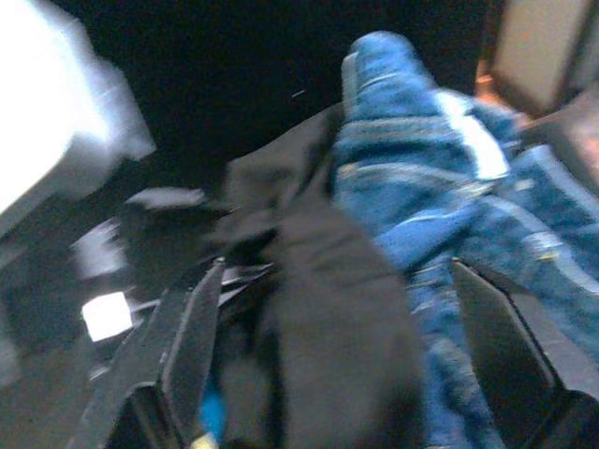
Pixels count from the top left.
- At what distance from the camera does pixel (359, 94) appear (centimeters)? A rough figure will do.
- 26 centimeters, roughly.
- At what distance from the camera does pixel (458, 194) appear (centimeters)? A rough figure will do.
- 22 centimeters, roughly.
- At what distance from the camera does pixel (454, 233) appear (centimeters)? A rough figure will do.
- 21 centimeters, roughly.
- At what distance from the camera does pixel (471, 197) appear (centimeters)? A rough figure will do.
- 22 centimeters, roughly.
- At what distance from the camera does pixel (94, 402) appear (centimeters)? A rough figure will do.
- 7 centimeters, roughly.
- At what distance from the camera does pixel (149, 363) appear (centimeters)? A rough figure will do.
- 7 centimeters, roughly.
